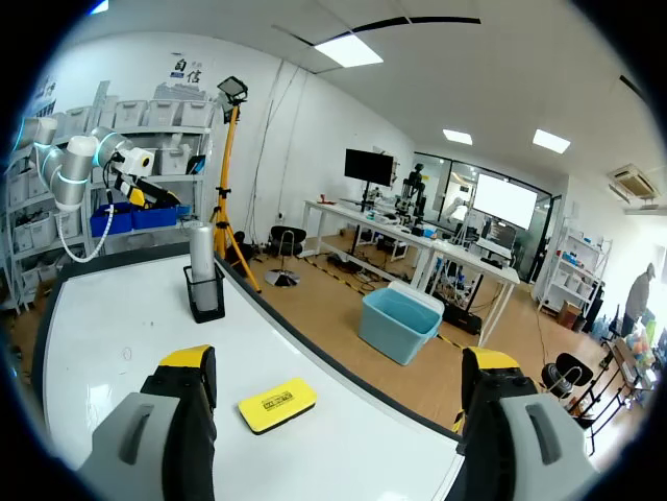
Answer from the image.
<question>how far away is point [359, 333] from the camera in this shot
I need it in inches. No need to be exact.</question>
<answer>That's 62 inches.</answer>
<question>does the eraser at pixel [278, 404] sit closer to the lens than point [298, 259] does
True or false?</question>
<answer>true</answer>
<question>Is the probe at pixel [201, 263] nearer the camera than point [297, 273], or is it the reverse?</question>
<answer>The nearer one is the probe at pixel [201, 263].</answer>
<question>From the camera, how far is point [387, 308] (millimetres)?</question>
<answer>I'd say 1718 millimetres.</answer>
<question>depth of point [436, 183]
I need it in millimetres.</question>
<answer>Roughly 5130 millimetres from the viewpoint.</answer>
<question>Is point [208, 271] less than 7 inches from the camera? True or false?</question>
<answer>false</answer>
